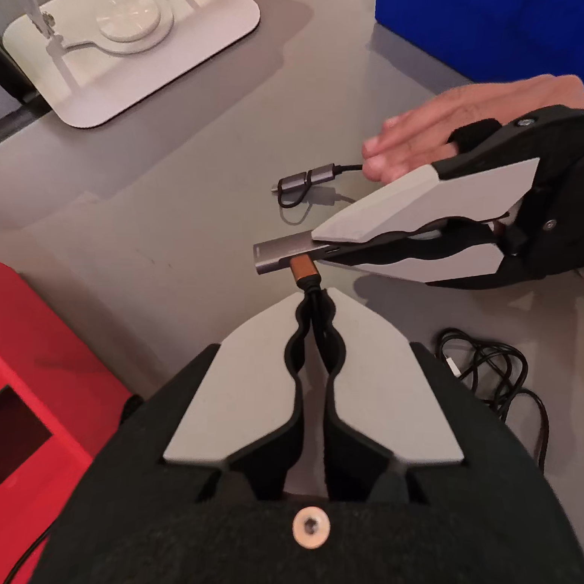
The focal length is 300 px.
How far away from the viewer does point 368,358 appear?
0.281ft

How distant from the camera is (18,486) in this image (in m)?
0.21

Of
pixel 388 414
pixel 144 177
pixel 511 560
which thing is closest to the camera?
pixel 511 560

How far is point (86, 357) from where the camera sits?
22.2cm

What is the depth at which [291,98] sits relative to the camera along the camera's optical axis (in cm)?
30.8

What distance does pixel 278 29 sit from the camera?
13.28 inches

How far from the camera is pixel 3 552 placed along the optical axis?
7.98 inches

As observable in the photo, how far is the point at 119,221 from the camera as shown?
281 millimetres

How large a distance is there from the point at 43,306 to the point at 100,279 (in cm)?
4.2

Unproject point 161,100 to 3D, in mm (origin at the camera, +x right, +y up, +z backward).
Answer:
(-121, 180, -319)

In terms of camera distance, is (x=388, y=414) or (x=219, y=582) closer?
(x=219, y=582)

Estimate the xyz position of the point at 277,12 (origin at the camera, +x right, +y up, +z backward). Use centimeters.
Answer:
(-1.2, 28.7, -34.4)

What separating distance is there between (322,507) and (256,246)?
139 millimetres

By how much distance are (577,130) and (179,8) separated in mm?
395

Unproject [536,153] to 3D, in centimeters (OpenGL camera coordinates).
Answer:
(10.1, 5.6, -12.1)

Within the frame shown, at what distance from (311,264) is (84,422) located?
0.422ft

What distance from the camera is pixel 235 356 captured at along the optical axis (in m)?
0.09

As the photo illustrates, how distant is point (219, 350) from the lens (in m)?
0.09

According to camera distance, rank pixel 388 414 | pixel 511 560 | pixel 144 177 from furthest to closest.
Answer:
pixel 144 177 → pixel 388 414 → pixel 511 560

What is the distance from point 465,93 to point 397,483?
20.0 cm

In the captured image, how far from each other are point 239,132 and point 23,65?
22.8 cm
